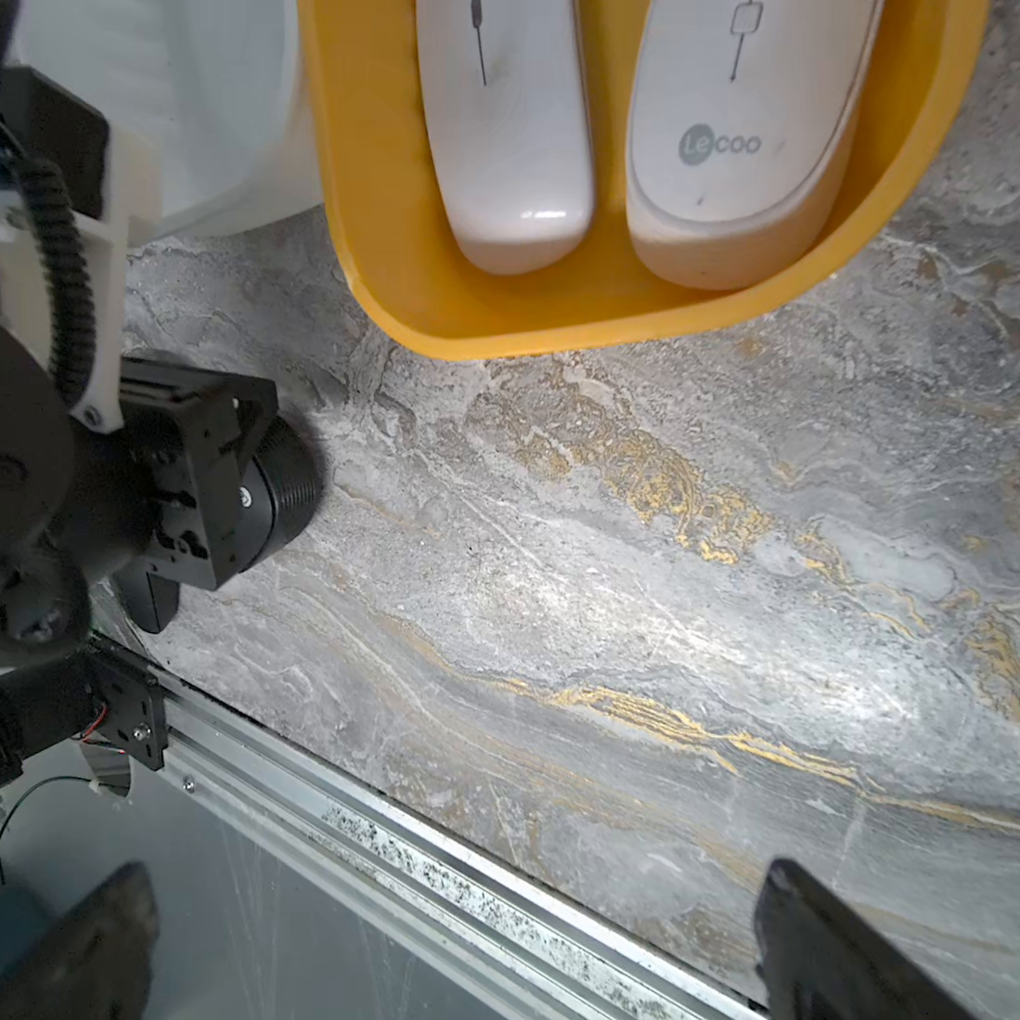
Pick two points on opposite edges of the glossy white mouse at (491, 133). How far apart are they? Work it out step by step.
Real size: about 5.2 cm
Edges: (430, 141), (586, 123)
Size in pixels = sqrt((586 - 430)^2 + (141 - 123)^2) = 157 px
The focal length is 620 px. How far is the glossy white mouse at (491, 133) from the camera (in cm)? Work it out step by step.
Distance from the camera = focal length * real size / size in pixels = 620 * 5.2 / 157 = 20.5 cm
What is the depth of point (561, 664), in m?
0.270
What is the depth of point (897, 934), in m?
0.222
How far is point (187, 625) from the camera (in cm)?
41.6
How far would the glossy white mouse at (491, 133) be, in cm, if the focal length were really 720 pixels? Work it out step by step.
Distance from the camera = focal length * real size / size in pixels = 720 * 5.2 / 157 = 23.8 cm
